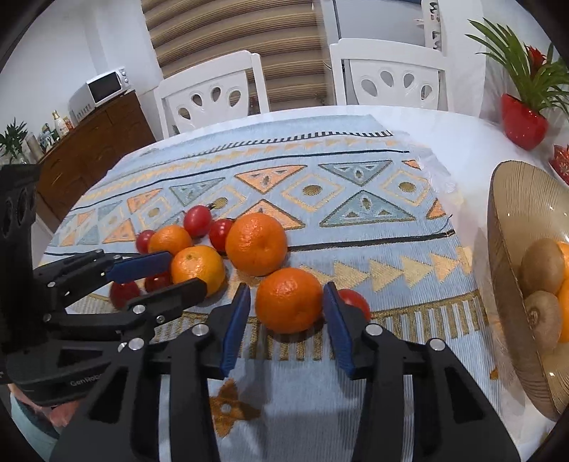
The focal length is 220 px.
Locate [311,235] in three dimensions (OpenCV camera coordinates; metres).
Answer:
(0.022, 0.001, 0.182)

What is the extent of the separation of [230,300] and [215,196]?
131 mm

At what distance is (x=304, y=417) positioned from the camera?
9.6 centimetres

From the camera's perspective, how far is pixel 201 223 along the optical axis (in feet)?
0.641

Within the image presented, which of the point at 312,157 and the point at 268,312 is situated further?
the point at 312,157

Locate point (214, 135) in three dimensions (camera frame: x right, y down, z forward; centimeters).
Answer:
(-14.2, -20.3, 39.8)

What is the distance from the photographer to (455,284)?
0.411 feet

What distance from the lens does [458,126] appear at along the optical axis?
12.62 inches

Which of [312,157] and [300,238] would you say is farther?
[312,157]

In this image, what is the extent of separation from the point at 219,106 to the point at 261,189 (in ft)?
1.615

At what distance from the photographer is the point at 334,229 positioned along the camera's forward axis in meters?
0.181

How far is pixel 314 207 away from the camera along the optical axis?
0.200 meters

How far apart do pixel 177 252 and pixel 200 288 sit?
0.061 metres

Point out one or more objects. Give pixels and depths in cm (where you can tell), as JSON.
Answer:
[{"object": "patterned cloth", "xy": [356, 256], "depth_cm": 16.2}, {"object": "orange", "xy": [289, 299], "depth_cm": 11.5}, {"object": "tomato", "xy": [356, 300]}, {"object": "ribbed amber bowl", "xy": [512, 213]}]

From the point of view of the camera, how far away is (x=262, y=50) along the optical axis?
45.70 inches

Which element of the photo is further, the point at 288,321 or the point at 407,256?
the point at 407,256

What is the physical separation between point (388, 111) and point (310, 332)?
45.8 cm

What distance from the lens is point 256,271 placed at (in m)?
0.153
